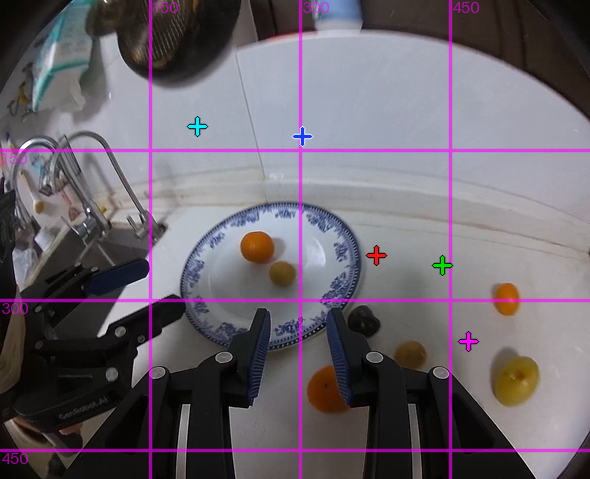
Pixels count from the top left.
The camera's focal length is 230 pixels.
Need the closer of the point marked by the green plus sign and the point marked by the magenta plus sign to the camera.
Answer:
point marked by the magenta plus sign
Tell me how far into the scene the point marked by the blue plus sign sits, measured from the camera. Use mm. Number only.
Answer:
275
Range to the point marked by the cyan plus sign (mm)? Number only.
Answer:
293
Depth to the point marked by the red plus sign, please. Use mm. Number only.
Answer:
261
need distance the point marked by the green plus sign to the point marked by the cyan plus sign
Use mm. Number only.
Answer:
401
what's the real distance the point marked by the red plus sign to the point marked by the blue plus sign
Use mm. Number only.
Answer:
182
